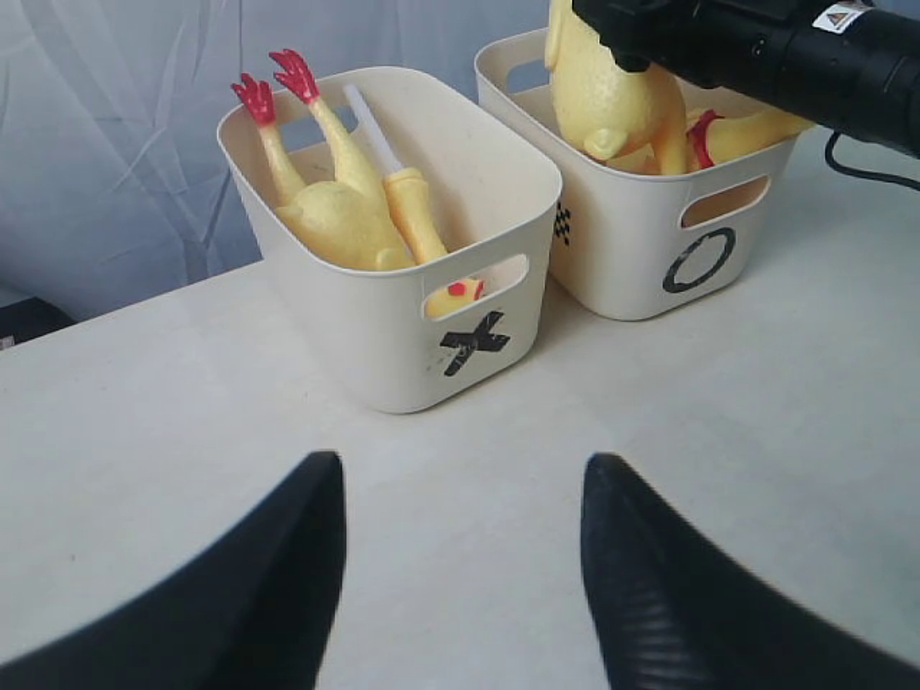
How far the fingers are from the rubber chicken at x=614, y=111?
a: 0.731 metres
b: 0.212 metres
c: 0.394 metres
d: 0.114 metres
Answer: c: 0.394 metres
